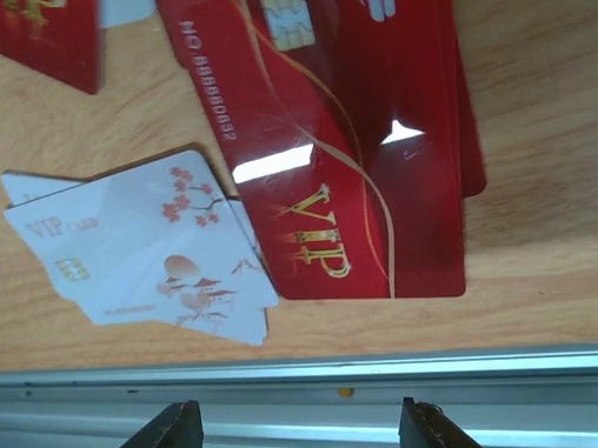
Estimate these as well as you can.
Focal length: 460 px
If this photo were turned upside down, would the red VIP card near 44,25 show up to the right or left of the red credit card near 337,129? right
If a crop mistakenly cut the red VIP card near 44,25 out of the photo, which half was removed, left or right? left
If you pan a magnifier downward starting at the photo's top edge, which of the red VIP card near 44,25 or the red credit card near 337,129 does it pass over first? the red VIP card
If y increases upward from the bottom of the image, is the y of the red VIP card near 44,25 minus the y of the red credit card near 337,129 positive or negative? positive
